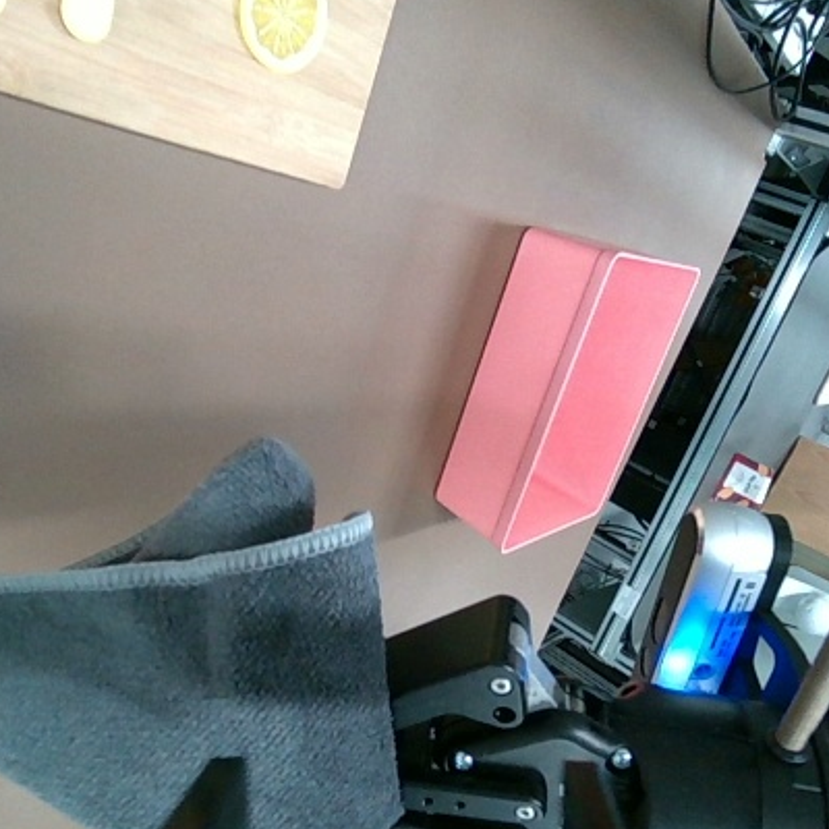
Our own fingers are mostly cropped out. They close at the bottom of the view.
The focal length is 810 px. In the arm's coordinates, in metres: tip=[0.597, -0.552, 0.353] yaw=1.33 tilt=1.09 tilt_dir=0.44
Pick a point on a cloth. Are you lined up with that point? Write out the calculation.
Cloth: pixel (222, 633)
Where the gripper would land if lowered straight down: (235, 652)
Gap right in the picture ≈ 0.000 m
Gap up in the picture ≈ 0.003 m
Picture right, in the arm's axes = (cos(yaw), sin(yaw)) = (cos(1.33), sin(1.33)) = (0.238, 0.971)
Picture up, in the arm's axes = (-sin(yaw), cos(yaw)) = (-0.971, 0.238)
Move = gap right * picture right + gap up * picture up = 0.000 * (0.238, 0.971) + 0.003 * (-0.971, 0.238) = (-0.003, 0.001) m
New position = tip + move = (0.597, -0.552) + (-0.003, 0.001) = (0.594, -0.551) m
Distance to move = sqrt((-0.003)^2 + 0.001^2) = 0.003 m
Lined up (within 0.02 m)? 0.003 < 0.02, so yes
